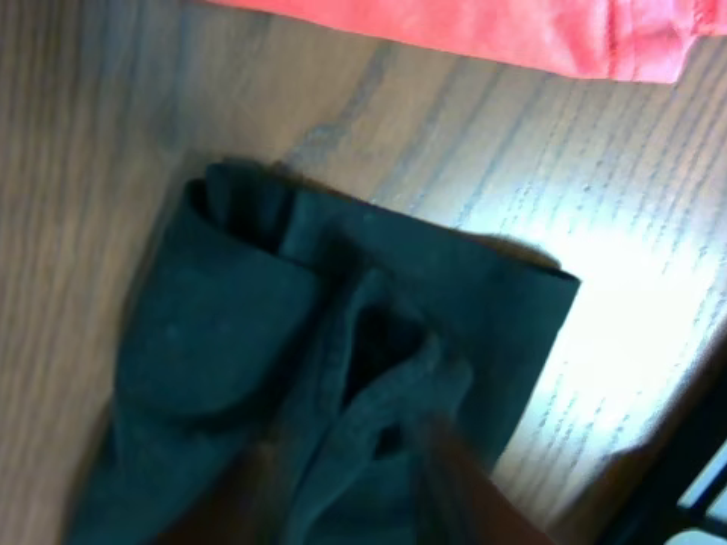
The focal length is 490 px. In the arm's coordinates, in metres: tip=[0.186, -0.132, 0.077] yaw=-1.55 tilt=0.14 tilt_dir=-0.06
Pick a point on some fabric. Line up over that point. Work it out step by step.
Fabric: at (336, 324)
Going straight down, the gripper lands at: (345, 315)
Gap right in the picture ≈ -0.003 m
Gap up in the picture ≈ -0.003 m
Picture right, in the arm's axes = (cos(yaw), sin(yaw)) = (cos(-1.55), sin(-1.55)) = (0.021, -1.000)
Picture up, in the arm's axes = (-sin(yaw), cos(yaw)) = (1.000, 0.021)
Move = gap right * picture right + gap up * picture up = -0.003 * (0.021, -1.000) + (-0.003) * (1.000, 0.021) = (-0.003, 0.003) m
New position = tip + move = (0.186, -0.132) + (-0.003, 0.003) = (0.183, -0.129) m
Distance to move = sqrt((-0.003)^2 + 0.003^2) = 0.004 m
Lined up to begin with (within 0.02 m)? 0.004 < 0.02, so yes
